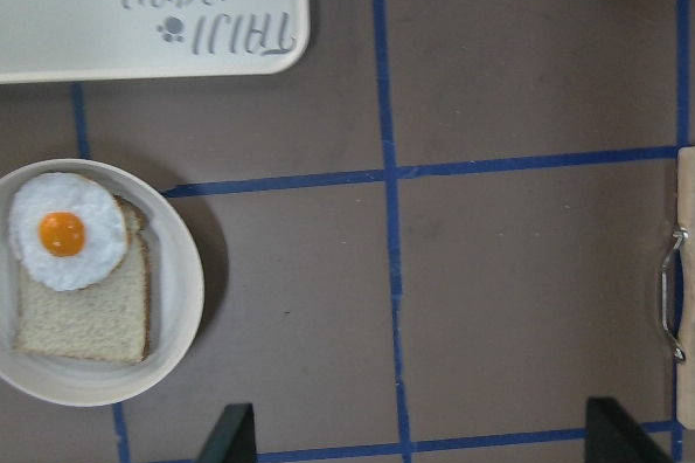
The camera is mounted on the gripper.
Should someone behind the camera, looking the same way, grab the plate seen at x=63, y=380 with their left or right hand to avoid reaching across their body? left
Would turning the camera right reduce the error in centring the plate seen at x=63, y=380? no
